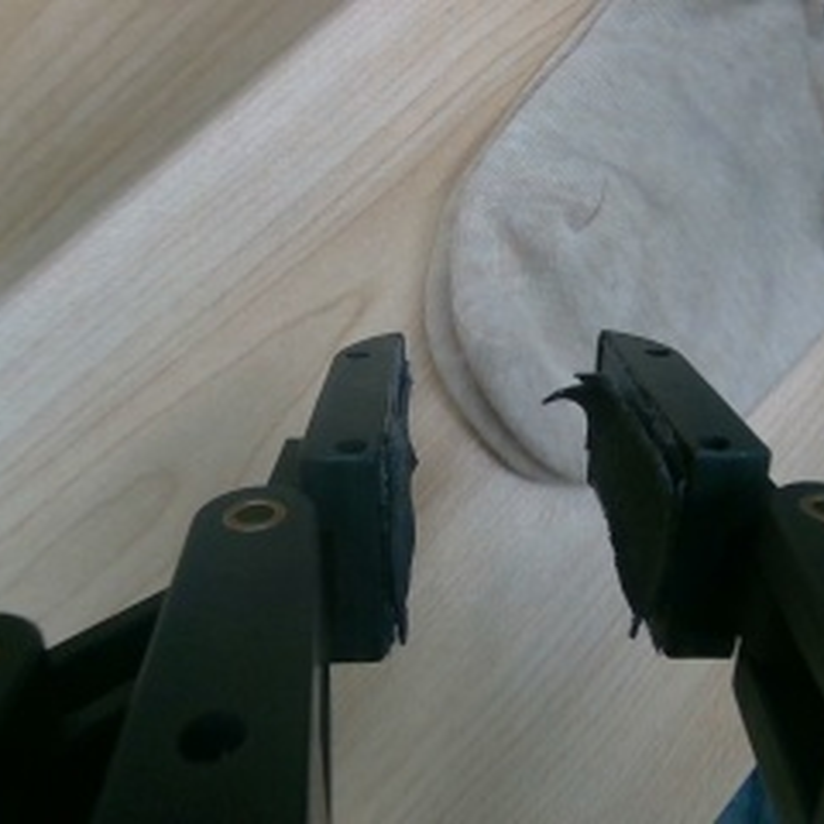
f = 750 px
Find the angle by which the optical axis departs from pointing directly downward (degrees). approx. 11 deg
